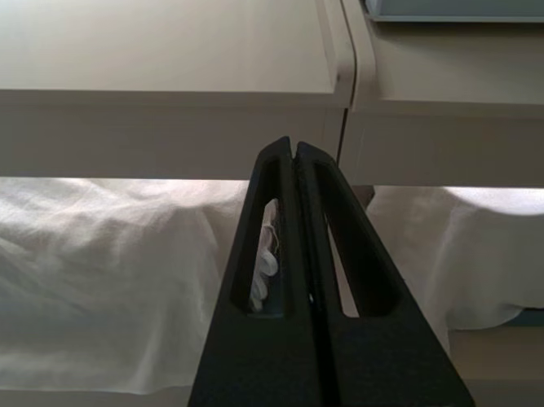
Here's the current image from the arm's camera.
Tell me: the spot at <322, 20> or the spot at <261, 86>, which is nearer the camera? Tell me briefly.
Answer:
The spot at <261, 86>, I think.
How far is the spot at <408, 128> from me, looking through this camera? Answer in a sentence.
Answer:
The spot at <408, 128> sits about 44.4 cm away.
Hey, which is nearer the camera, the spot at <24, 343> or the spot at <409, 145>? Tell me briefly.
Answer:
The spot at <409, 145>.
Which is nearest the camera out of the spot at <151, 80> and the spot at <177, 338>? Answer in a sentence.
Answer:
The spot at <151, 80> is closer.
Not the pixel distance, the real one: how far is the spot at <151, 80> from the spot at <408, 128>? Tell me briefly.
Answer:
Roughly 21.2 cm in a straight line.
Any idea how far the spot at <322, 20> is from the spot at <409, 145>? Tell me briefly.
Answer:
Somewhere around 13.9 cm.
